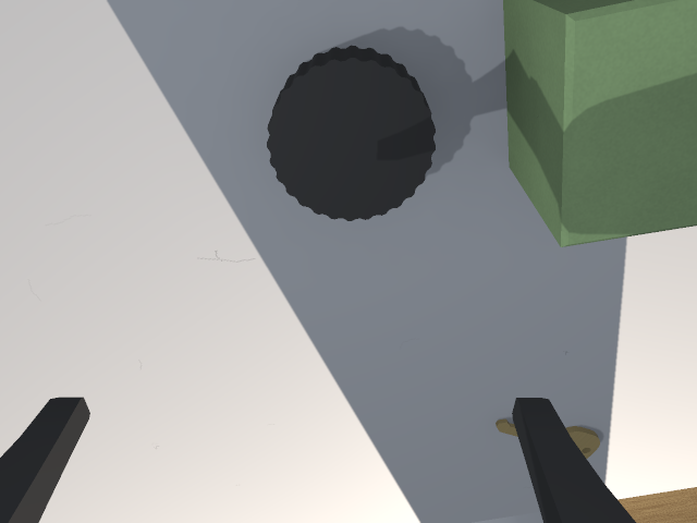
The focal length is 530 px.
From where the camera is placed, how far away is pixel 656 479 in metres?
0.26

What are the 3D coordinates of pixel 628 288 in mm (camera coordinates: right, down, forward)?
(105, 10, 198)

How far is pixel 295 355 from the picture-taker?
217 mm

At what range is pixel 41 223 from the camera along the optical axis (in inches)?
7.25

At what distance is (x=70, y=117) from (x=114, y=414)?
137 mm

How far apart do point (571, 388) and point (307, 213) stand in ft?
0.45

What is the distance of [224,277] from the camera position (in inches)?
7.72

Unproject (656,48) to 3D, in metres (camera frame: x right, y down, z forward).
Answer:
(0.060, -0.041, 0.102)

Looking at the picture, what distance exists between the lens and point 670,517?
1486 mm

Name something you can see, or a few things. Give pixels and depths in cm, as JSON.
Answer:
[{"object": "cap", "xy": [351, 134], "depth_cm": 14.9}, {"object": "cube", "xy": [603, 113], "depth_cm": 10.9}]

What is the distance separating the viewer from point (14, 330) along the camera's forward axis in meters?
0.21

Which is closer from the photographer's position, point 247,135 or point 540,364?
point 247,135

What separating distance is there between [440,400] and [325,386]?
0.05 meters

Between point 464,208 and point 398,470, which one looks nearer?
point 464,208

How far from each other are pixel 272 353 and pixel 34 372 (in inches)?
4.04

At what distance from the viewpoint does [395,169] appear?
0.15m

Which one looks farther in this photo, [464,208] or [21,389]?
[21,389]

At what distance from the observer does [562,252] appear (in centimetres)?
18.9
